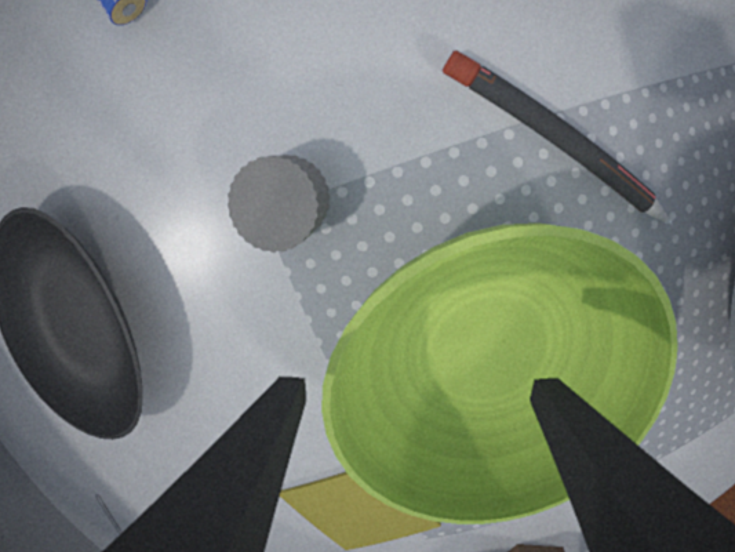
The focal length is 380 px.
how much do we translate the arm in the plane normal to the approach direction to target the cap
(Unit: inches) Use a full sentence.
You point straight at the cap after moving 2.0in to the left and 2.0in up.

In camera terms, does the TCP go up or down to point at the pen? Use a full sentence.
For the fingers to point right at the pen, the wrist-cam view says move up.

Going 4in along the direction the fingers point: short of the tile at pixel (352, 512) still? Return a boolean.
False

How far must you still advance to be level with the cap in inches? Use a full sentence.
Measured along the approach axis, the fingertips are short of the cap by 1.6in.

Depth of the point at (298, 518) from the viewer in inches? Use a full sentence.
The point at (298, 518) is at a depth of 7.8in.

